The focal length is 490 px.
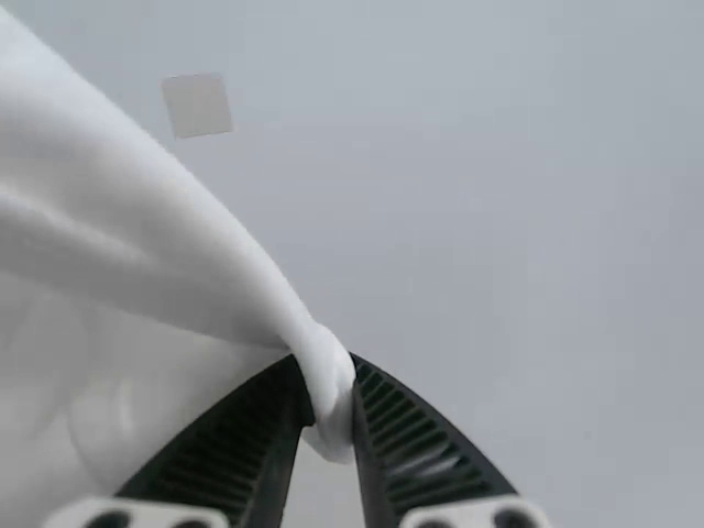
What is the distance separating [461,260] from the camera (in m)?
0.327

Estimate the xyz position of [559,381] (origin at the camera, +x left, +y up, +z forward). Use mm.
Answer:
(-137, -81, 347)

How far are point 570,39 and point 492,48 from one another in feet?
0.165

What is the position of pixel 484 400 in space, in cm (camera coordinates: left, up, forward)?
(-8.4, -9.4, 34.2)

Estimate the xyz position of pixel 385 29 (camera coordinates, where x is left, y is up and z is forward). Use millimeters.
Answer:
(-14, 143, 301)

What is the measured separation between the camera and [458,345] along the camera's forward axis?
13.20 inches

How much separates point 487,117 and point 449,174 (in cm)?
4.3

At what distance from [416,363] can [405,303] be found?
0.043 m

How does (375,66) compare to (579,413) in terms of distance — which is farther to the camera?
(579,413)

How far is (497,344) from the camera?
338 millimetres

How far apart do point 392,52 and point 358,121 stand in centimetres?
4.6

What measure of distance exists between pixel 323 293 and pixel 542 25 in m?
0.216

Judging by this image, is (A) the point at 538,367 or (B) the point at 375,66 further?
(A) the point at 538,367

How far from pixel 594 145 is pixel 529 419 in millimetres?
191

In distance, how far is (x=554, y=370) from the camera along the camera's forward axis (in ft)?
1.132

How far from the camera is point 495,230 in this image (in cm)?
32.6

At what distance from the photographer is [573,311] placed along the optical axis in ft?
1.114

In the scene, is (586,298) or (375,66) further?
(586,298)

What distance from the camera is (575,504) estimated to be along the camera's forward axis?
36.3cm

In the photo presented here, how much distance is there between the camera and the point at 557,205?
0.327 meters

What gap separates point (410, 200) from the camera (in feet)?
1.044
